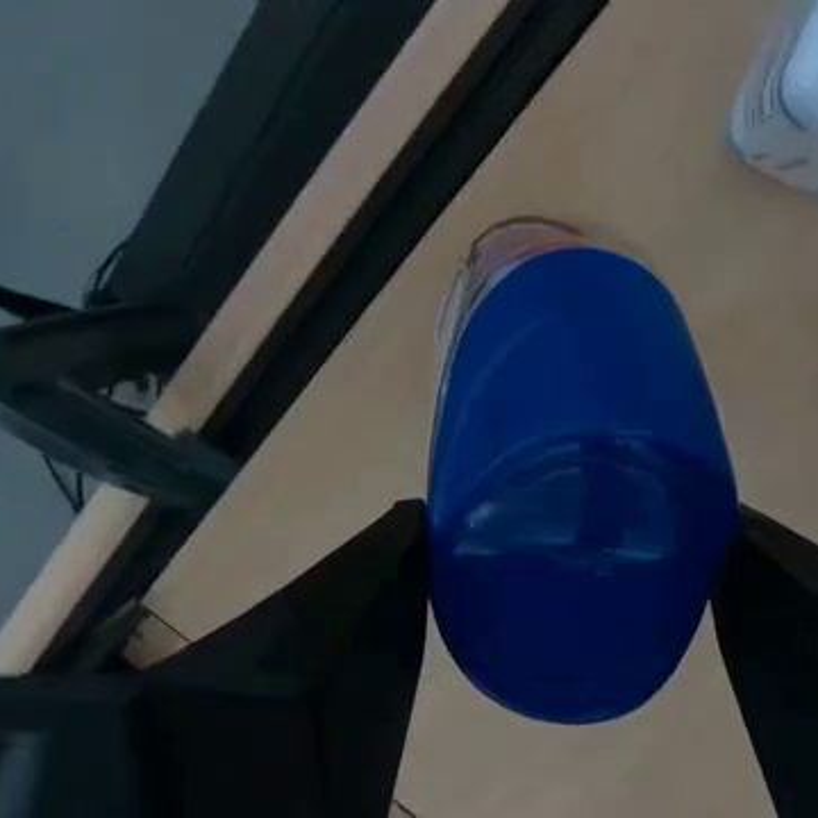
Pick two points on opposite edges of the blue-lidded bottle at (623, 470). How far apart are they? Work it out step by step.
Physical size ~ 3.9 cm
Opposite edges: (430, 470), (730, 470)
Size in the image = 730 - 430 = 300 px
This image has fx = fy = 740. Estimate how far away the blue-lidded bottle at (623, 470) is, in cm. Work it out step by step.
Distance from the camera = focal length * physical size / size in the image = 740 * 3.9 / 300 = 9.6 cm
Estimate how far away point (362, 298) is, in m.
0.216
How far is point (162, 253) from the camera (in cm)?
58.7
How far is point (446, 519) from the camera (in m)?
0.093
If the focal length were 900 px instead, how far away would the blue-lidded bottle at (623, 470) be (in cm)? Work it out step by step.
Distance from the camera = focal length * physical size / size in the image = 900 * 3.9 / 300 = 11.7 cm
